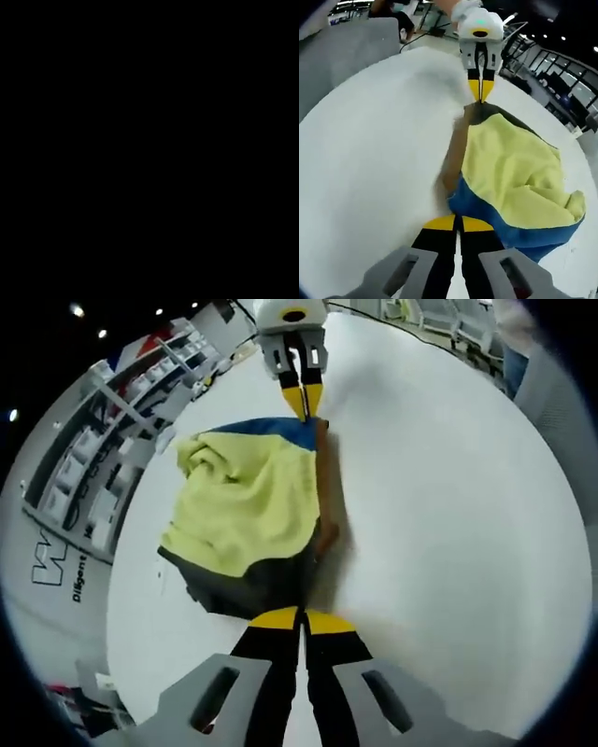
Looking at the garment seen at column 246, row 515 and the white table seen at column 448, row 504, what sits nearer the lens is the white table.
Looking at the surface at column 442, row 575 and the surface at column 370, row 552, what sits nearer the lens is the surface at column 442, row 575.
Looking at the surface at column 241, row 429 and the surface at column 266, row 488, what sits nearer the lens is the surface at column 266, row 488.
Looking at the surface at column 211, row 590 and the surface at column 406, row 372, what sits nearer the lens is the surface at column 211, row 590.
